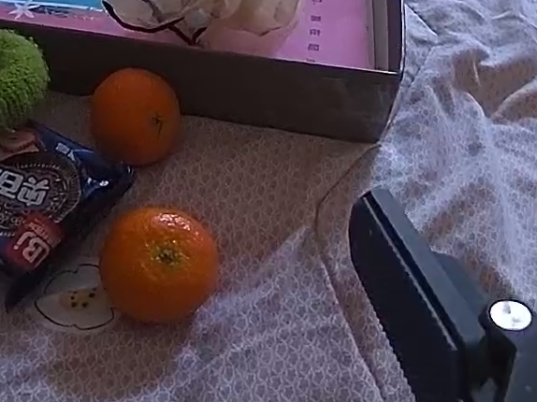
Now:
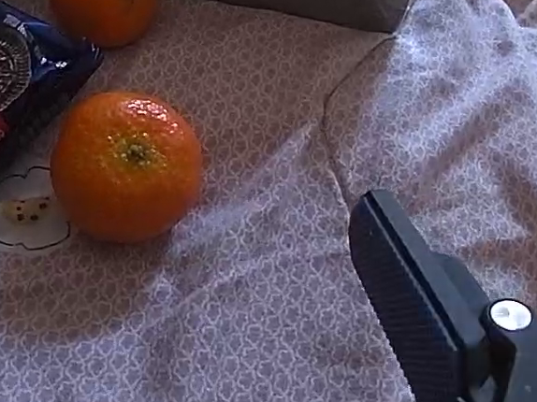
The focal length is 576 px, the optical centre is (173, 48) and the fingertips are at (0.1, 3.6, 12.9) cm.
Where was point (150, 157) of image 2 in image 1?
[177, 258]
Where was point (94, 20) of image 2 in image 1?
[128, 145]
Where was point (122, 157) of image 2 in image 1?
[156, 259]
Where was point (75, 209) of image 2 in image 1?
[118, 297]
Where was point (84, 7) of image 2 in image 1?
[120, 135]
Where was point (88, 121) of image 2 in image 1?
[129, 232]
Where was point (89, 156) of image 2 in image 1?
[130, 259]
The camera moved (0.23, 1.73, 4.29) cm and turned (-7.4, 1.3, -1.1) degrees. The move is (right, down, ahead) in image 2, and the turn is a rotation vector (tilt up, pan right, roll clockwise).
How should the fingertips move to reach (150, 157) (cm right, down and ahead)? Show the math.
Same point in image 1: (177, 258)
Lens distortion: too large to triangulate
Depth ≈ 14.0 cm
Right of the camera = (x − centre x) × depth ÷ focal length = (150 − 173) × 14.0 ÷ 576 = -0.6 cm
Down from the camera = (y − centre y) × depth ÷ focal length = (157 − 48) × 14.0 ÷ 576 = 2.6 cm
Offset = (right, down, depth) − fingertips = (-0.6, 2.6, 14.0) − (0.1, 3.6, 12.9) = (-0.7, -1.0, 1.1) cm
If I closed now, would that point be between the fingertips? maybe
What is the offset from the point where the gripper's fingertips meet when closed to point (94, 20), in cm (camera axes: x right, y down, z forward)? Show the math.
Same point in image 1: (128, 145)
Lens distortion: small
Corrected for the turn = (128, 145) rotated by (7.4, -1.3, 1.1) degrees = (114, 69)
Disparity in y = 69 − 20 = 49 px
Pixels from centre = 69 − 48 = 21 px
Depth = (focal length × move down − pixels from centre × move ahead) ÷ disparity = (576 × 1.73 − 21 × 4.29) ÷ 49 = (996.48 − 90.09) ÷ 49 = 906.39 ÷ 49 = 18.5 cm
Right of the camera = (x − centre x) × depth ÷ focal length = (94 − 173) × 18.5 ÷ 576 = -2.5 cm
Down from the camera = (y − centre y) × depth ÷ focal length = (20 − 48) × 18.5 ÷ 576 = -0.9 cm
Offset = (right, down, depth) − fingertips = (-2.5, -0.9, 18.5) − (0.1, 3.6, 12.9) = (-2.6, -4.5, 5.6) cm
If I closed now, would that point be between the fingertips? no
